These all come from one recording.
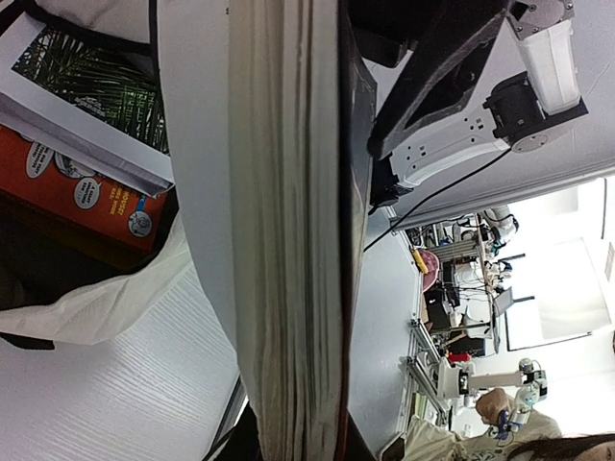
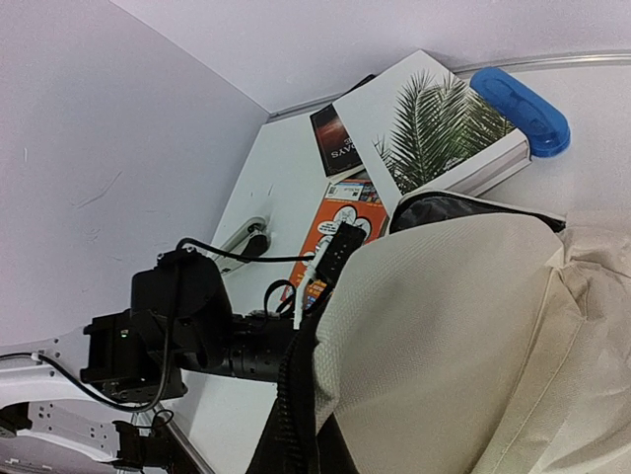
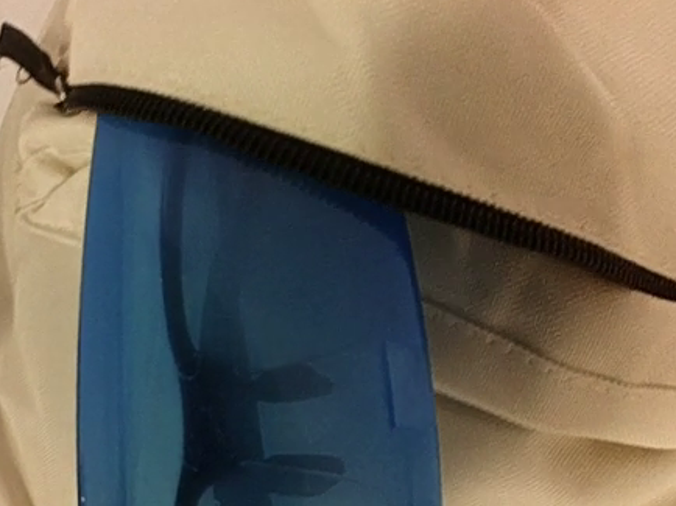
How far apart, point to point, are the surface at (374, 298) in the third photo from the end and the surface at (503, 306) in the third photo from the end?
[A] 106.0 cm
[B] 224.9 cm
[B] 224.9 cm
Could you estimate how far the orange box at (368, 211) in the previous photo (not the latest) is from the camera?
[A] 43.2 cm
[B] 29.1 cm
[A] 43.2 cm
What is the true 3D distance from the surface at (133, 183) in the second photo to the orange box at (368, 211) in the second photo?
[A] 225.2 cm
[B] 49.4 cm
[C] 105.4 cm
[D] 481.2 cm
[B] 49.4 cm
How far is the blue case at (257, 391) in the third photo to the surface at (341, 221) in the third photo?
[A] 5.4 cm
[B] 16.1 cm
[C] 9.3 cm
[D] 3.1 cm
[D] 3.1 cm
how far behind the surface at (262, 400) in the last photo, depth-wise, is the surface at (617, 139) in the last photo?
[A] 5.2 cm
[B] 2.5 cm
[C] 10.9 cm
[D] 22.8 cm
[A] 5.2 cm
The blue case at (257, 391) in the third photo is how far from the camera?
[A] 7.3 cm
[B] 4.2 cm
[A] 7.3 cm
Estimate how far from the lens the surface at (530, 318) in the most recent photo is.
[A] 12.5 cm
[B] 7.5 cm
[A] 12.5 cm
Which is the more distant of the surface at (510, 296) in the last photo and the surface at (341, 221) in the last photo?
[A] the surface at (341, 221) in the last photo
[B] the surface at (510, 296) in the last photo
[B] the surface at (510, 296) in the last photo
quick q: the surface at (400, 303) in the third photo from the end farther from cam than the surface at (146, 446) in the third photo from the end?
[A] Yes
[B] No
[A] Yes
